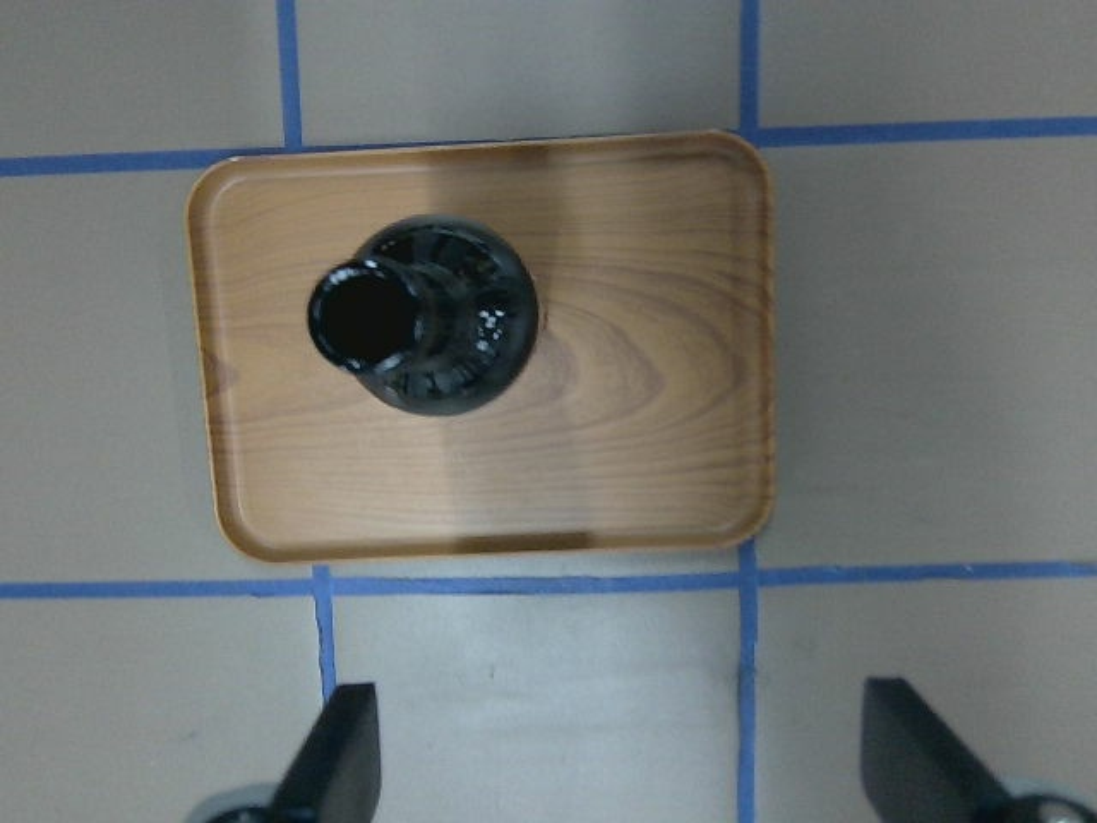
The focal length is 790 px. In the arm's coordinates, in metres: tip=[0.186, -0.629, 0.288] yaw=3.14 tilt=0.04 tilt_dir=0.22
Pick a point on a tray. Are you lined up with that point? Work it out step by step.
Tray: pixel (629, 438)
Spot straight below the gripper: (594, 460)
Gap right in the picture ≈ 0.020 m
Gap up in the picture ≈ 0.012 m
Picture right, in the arm's axes = (cos(yaw), sin(yaw)) = (cos(3.14), sin(3.14)) = (-1.000, 0.002)
Picture up, in the arm's axes = (-sin(yaw), cos(yaw)) = (-0.002, -1.000)
Move = gap right × picture right + gap up × picture up = 0.020 × (-1.000, 0.002) + 0.012 × (-0.002, -1.000) = (-0.020, -0.012) m
Target = tip + move = (0.186, -0.629) + (-0.020, -0.012) = (0.166, -0.641) m
Length of the move = √((-0.020)² + (-0.012)²) = 0.023 m
Lined up (within 0.02 m)? 0.023 ≥ 0.02, so no
